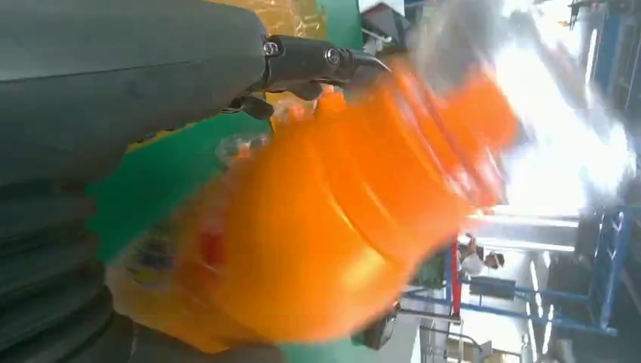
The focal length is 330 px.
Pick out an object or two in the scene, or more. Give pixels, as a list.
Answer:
- blurred bottle (340, 228)

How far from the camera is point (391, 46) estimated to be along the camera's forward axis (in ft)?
2.66

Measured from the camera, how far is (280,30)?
46.5 cm

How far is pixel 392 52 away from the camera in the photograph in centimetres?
82.3

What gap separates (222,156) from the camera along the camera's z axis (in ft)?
1.22
